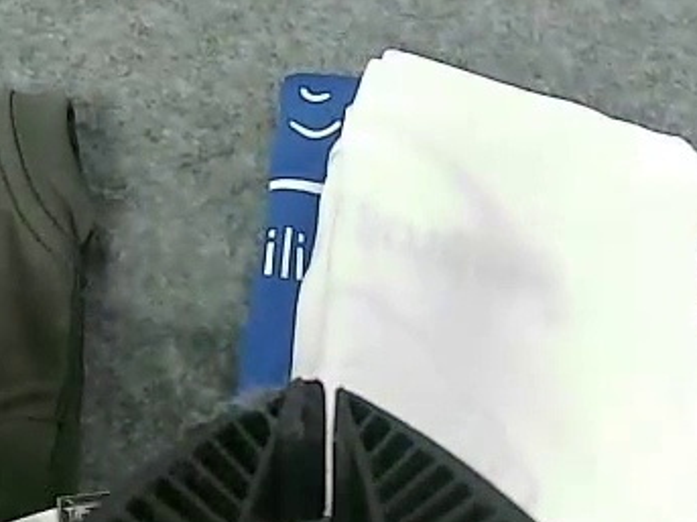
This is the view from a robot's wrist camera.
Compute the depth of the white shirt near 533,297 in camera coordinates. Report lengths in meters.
It's roughly 0.314 m from the lens.
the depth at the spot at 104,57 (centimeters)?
36.8 cm.
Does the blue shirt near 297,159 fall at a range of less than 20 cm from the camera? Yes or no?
no
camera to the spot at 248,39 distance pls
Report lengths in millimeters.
386 mm, roughly.
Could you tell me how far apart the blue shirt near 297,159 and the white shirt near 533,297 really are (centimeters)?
Roughly 10.4 cm.
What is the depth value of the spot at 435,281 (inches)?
12.3 in from the camera.
